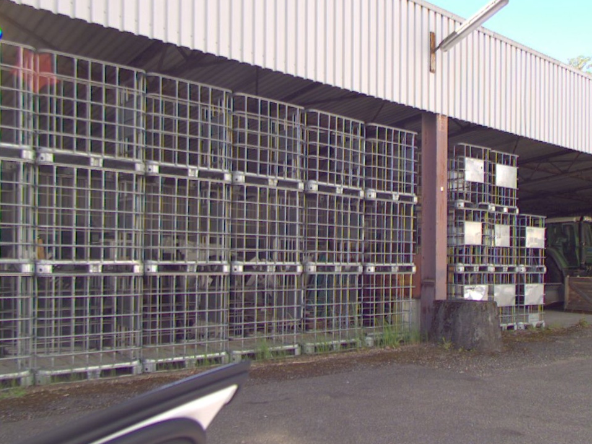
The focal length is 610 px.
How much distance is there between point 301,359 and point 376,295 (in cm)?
295

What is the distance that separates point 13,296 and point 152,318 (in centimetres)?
184

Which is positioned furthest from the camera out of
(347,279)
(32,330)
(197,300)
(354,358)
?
(347,279)

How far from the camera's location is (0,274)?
627cm

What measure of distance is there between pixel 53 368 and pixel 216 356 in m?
2.14

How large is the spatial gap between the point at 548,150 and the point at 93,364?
62.5ft

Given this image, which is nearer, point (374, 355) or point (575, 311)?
point (374, 355)

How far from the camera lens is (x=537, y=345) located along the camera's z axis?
10.1 metres

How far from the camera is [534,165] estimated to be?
23.5 m

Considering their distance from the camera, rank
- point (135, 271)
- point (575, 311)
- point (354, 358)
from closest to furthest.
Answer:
point (135, 271)
point (354, 358)
point (575, 311)

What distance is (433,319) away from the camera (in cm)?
1027

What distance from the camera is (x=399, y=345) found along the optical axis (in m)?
9.69

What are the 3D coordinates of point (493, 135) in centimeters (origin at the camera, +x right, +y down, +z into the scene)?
(626, -260, 1951)

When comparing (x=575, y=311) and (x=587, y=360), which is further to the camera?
(x=575, y=311)

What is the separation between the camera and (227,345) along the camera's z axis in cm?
854

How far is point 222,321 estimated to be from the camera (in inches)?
375

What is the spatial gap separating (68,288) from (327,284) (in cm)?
359

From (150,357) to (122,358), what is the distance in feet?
1.08

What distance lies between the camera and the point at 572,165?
80.4 ft

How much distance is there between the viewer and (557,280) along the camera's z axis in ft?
61.5

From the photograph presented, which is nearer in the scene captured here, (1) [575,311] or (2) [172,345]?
(2) [172,345]

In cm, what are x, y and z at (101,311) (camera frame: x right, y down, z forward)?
(-248, 110, 786)

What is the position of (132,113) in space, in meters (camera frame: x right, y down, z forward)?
(-1.97, -1.25, 7.60)
